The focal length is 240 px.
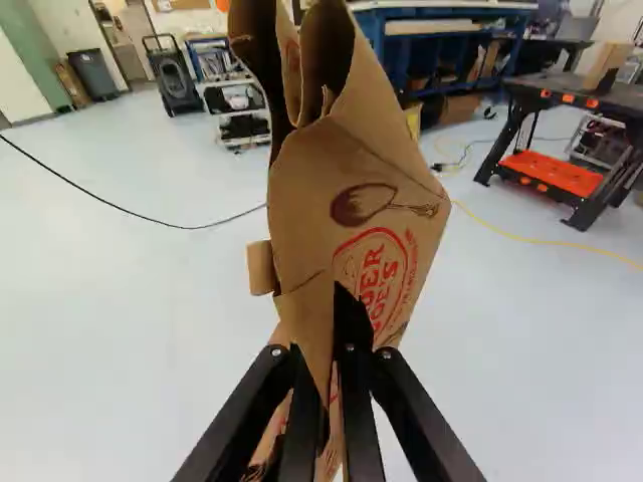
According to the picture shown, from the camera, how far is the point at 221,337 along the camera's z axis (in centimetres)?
96.0

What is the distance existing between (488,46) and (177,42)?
4.060 metres

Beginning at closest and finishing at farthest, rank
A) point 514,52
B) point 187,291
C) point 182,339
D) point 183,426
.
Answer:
point 183,426 < point 182,339 < point 187,291 < point 514,52

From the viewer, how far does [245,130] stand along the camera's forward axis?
2.407 metres

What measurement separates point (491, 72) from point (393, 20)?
6.183ft

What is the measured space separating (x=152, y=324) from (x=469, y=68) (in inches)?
149.05

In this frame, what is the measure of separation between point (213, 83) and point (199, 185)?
38.15 inches

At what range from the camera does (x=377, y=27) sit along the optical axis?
1680 millimetres

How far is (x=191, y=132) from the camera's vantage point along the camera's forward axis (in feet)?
9.967

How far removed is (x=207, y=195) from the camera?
5.974 ft

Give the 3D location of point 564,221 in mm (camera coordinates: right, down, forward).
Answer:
(1427, -178, 1418)

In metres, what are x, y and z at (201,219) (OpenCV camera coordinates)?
(-0.852, -0.209, 1.587)

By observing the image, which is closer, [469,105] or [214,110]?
[214,110]

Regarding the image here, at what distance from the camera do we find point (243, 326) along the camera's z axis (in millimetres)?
992

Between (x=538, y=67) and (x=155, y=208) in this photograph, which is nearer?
(x=155, y=208)

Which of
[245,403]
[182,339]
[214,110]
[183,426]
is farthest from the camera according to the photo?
[214,110]

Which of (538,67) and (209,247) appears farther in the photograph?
(538,67)

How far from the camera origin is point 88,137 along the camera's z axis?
3204mm

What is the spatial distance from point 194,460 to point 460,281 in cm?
124.4

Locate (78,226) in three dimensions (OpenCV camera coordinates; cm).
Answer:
(-171.7, -16.6, 160.4)

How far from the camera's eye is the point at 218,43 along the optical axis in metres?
3.207

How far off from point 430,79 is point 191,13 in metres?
5.839

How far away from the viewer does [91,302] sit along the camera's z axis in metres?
1.122
